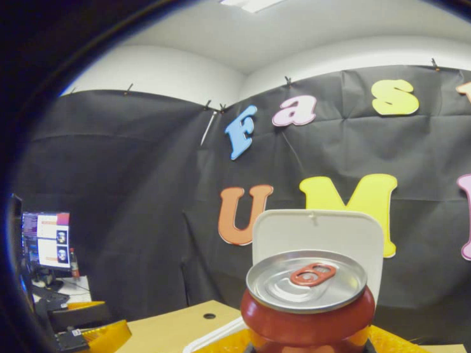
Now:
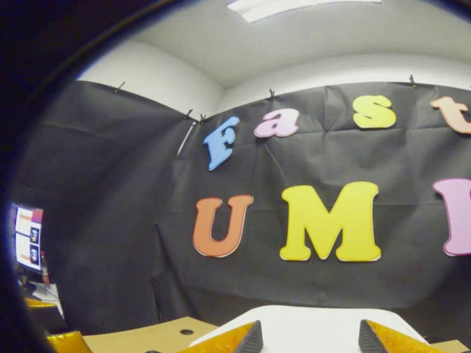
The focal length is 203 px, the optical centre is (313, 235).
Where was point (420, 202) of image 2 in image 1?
[442, 198]
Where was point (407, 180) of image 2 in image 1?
[430, 173]
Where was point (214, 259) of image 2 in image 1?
[237, 246]
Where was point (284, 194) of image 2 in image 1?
[301, 185]
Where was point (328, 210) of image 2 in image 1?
[345, 203]
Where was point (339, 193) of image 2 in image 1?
[356, 186]
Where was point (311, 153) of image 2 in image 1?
[329, 142]
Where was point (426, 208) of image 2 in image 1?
[447, 206]
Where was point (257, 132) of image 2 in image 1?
[275, 121]
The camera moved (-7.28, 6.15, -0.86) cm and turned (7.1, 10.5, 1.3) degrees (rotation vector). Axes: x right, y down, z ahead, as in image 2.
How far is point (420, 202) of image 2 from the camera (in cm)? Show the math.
Match in image 1: (442, 198)
Lens distortion: too large to triangulate
Depth ~ 61.8 cm
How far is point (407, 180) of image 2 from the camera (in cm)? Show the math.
Match in image 1: (430, 173)
Lens distortion: too large to triangulate
Depth ~ 64.7 cm
